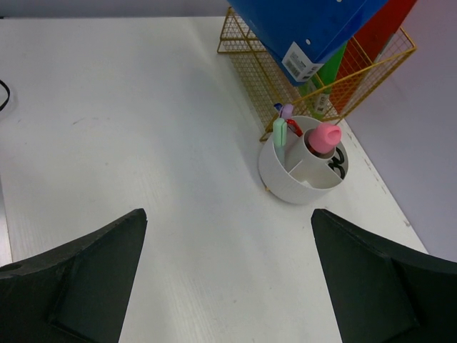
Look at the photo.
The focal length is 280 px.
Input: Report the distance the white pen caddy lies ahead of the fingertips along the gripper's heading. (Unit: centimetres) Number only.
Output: 22.3
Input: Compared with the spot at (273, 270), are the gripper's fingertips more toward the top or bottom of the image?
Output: top
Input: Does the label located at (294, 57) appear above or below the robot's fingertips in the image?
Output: above
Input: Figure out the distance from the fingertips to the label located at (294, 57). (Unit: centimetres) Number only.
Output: 32.9
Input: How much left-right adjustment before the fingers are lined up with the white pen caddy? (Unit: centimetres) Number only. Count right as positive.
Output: +8.8
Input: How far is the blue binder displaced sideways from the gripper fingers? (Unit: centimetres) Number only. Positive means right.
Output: +11.3
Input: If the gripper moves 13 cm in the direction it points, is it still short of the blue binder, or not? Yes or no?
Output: yes
